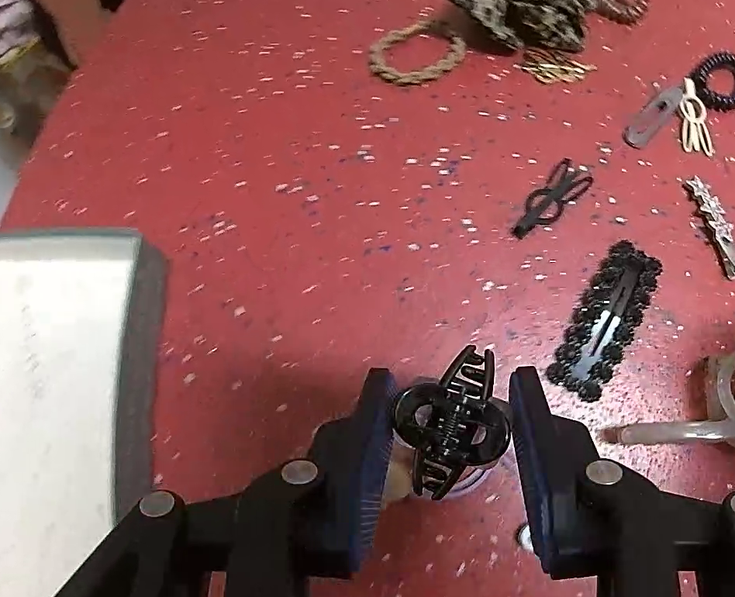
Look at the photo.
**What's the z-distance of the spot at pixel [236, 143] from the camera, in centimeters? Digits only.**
26.8

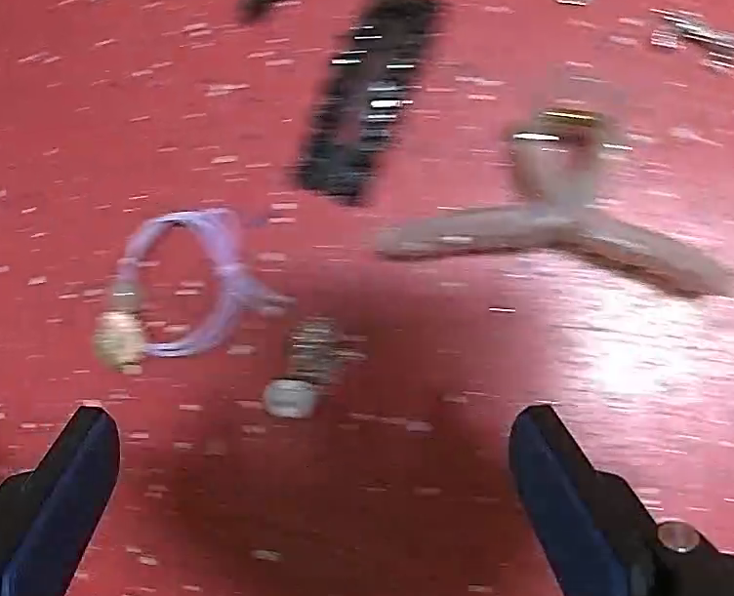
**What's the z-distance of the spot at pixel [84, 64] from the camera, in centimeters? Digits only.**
23.7

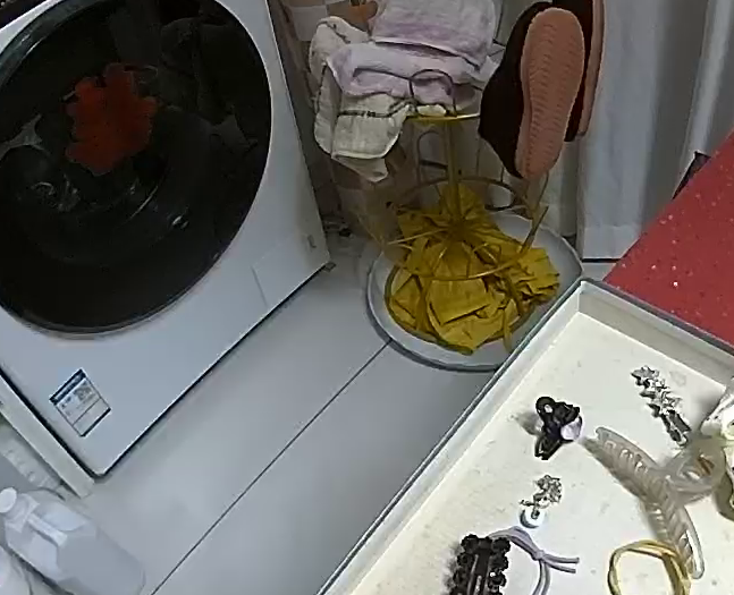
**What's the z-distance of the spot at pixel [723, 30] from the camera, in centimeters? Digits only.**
84.4

